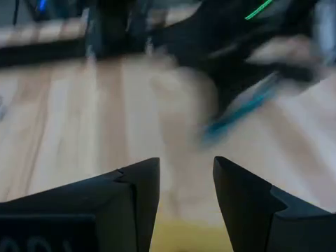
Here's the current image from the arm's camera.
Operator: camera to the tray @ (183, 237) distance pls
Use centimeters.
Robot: 20.7
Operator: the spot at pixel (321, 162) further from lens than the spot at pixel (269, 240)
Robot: yes
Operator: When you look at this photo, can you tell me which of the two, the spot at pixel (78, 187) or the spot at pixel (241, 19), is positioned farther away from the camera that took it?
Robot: spot at pixel (241, 19)
